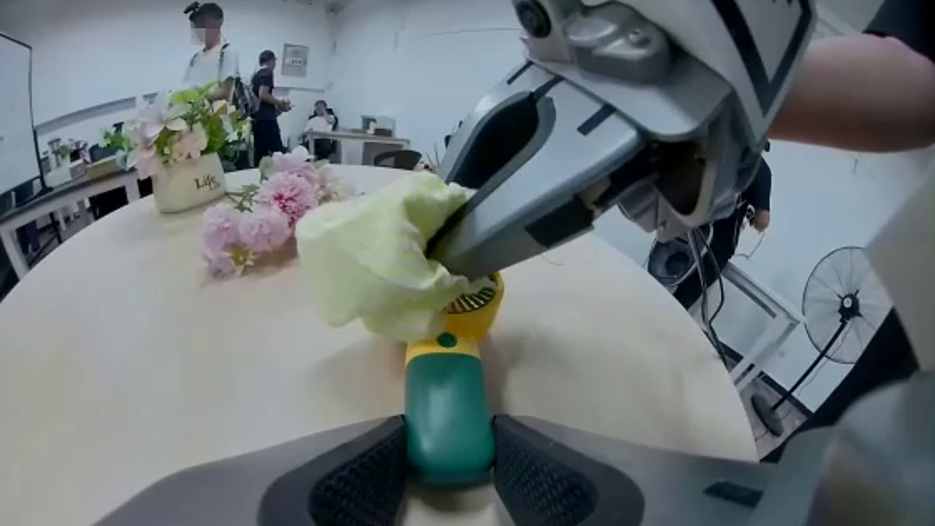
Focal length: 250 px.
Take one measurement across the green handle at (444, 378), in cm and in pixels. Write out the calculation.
Actual size ≈ 3.4 cm
Opposite edges: (406, 376), (485, 381)
Apparent size = sqrt((485 - 406)^2 + (381 - 376)^2) = 79 px
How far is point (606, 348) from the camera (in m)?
0.188
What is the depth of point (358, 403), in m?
0.119
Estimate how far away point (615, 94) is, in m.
0.058
